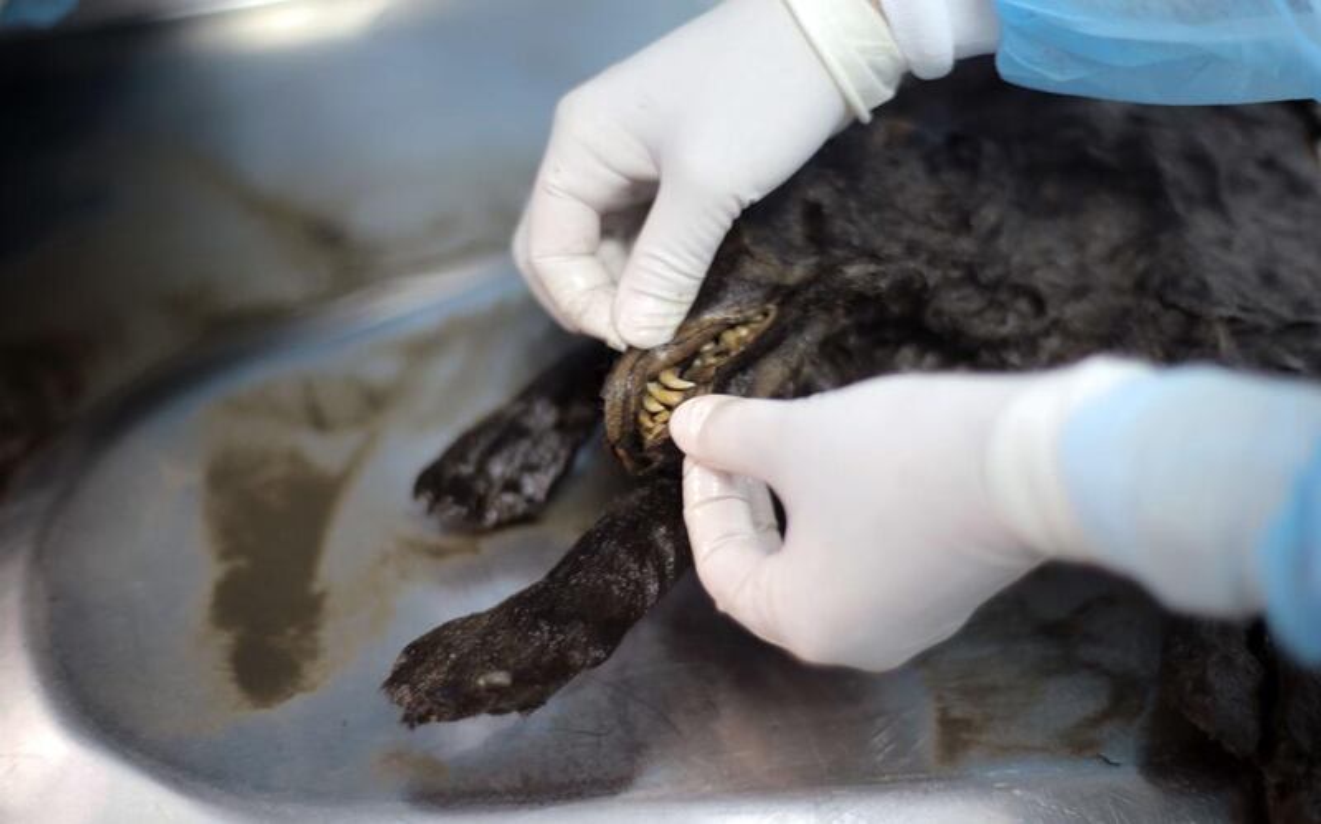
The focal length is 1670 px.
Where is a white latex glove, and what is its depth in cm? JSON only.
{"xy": [879, 506], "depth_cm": 49.4}
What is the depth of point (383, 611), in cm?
65.9
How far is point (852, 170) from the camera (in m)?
0.646
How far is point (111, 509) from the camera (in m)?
0.696
